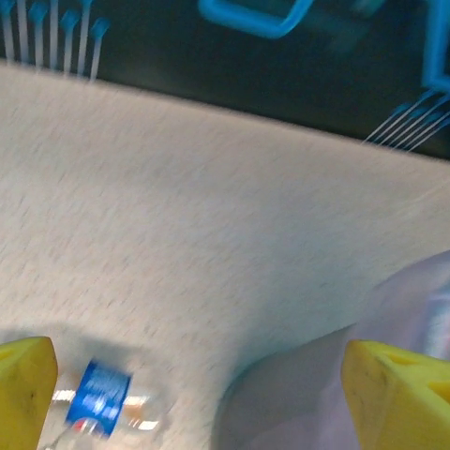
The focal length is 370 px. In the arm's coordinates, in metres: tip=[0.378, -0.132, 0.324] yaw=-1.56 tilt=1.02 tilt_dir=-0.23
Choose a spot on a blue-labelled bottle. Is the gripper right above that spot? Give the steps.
Blue-labelled bottle: pixel (100, 399)
Going straight down, the gripper lands at: (89, 401)
Gap right in the picture ~ 0.009 m
Gap up in the picture ~ 0.001 m
Picture right, in the arm's axes = (cos(yaw), sin(yaw)) = (cos(-1.56), sin(-1.56)) = (0.011, -1.000)
Picture up, in the arm's axes = (-sin(yaw), cos(yaw)) = (1.000, 0.011)
Move = gap right * picture right + gap up * picture up = 0.009 * (0.011, -1.000) + 0.001 * (1.000, 0.011) = (0.001, -0.009) m
Goal = tip + move = (0.378, -0.132) + (0.001, -0.009) = (0.379, -0.141) m
Distance to move = sqrt(0.001**2 + (-0.009)**2) = 0.009 m
Lined up (within 0.02 m)? 0.009 < 0.02, so yes
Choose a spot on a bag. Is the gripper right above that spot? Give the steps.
Bag: pixel (418, 310)
Going straight down, the gripper lands at: (89, 401)
Gap right in the picture ~ 0.136 m
Gap up in the picture ~ 0.037 m
Picture right, in the arm's axes = (cos(yaw), sin(yaw)) = (cos(-1.56), sin(-1.56)) = (0.011, -1.000)
Picture up, in the arm's axes = (-sin(yaw), cos(yaw)) = (1.000, 0.011)
Move = gap right * picture right + gap up * picture up = 0.136 * (0.011, -1.000) + 0.037 * (1.000, 0.011) = (0.038, -0.136) m
Goal = tip + move = (0.378, -0.132) + (0.038, -0.136) = (0.416, -0.268) m
Distance to move = sqrt(0.038**2 + (-0.136)**2) = 0.141 m
Lined up (within 0.02 m)? 0.141 >= 0.02, so no
